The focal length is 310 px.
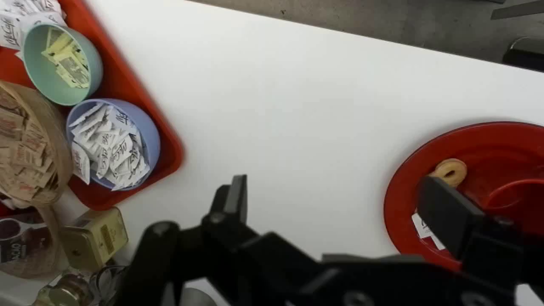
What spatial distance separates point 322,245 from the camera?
547mm

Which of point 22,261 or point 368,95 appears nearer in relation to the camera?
point 368,95

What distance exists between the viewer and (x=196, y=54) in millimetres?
477

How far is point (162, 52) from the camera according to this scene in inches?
19.35

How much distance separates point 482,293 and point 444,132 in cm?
39.8

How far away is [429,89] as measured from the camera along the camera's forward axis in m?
0.407

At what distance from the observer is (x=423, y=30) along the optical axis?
1.125 metres

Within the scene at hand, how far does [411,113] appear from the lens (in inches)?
16.70

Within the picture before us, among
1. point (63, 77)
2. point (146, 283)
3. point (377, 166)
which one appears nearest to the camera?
point (146, 283)

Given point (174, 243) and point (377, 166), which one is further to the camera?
point (377, 166)

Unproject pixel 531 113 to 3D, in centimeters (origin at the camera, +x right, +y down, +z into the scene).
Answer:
(32.0, -4.9, 38.6)

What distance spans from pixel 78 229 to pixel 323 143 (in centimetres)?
50.2

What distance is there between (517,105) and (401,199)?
18.6cm

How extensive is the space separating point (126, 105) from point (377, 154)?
40.5 cm

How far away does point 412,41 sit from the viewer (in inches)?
45.15

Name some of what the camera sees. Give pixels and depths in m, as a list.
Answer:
- cup (519,195): 0.422 m
- yellow tin (103,237): 0.628 m

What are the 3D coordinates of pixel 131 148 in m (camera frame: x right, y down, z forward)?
(-0.232, -0.009, 0.516)

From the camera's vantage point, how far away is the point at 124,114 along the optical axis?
19.90 inches
